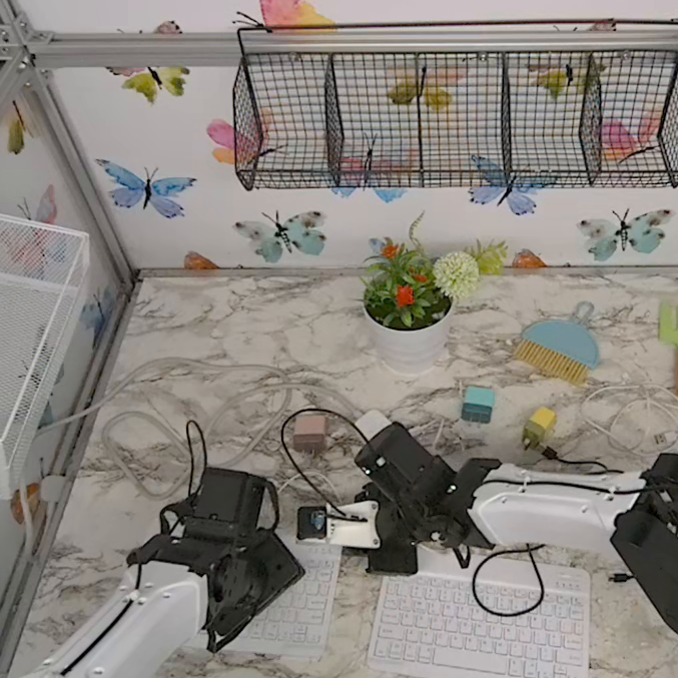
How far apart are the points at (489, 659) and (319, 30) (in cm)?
78.9
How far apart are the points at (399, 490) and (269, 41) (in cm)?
59.3
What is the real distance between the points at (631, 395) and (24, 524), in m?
0.797
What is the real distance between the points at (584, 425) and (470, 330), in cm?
23.8
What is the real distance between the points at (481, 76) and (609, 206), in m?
0.332
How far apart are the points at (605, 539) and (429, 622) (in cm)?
36.6
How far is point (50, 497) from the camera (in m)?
1.014
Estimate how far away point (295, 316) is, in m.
1.183
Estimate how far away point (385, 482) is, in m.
0.770
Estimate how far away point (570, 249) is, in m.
1.248
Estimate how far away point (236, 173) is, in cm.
91.3
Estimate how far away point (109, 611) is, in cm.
54.3
